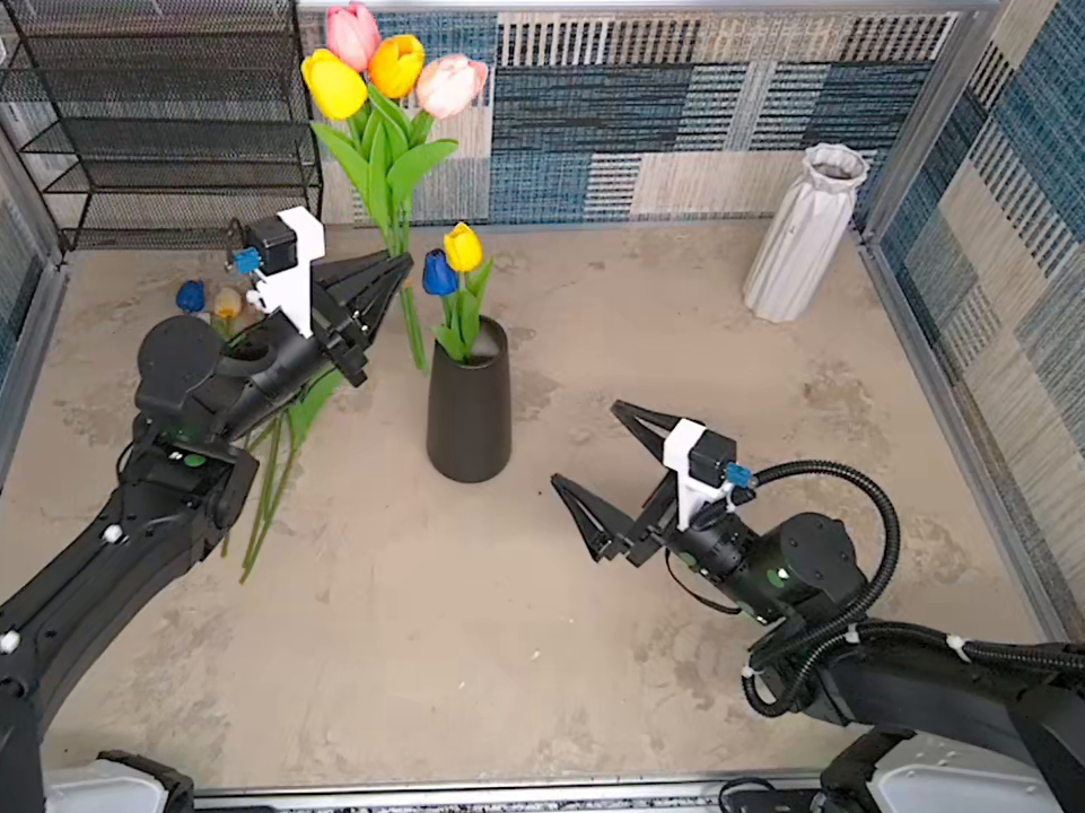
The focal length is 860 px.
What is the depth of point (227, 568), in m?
0.92
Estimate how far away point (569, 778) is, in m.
0.80
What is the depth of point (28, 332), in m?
1.18
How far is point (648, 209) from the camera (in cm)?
127.6
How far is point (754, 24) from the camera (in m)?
1.05
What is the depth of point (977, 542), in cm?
94.2
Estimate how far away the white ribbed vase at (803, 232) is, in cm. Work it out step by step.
Endpoints: (768, 319), (838, 144)
Actual span ≈ 23.6 cm
Apparent span = √((838 − 768)² + (319 − 144)²) = 188 px
Distance = focal length × actual span ÷ apparent span = 860 × 23.6 ÷ 188 = 108.0 cm
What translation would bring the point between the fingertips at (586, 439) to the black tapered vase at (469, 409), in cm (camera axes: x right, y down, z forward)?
-9.8, -1.0, 15.4
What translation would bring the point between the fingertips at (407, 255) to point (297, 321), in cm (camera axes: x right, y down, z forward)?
-7.9, 5.2, -5.8
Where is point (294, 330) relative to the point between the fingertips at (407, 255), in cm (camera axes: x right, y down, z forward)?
-8.4, 5.9, -4.5
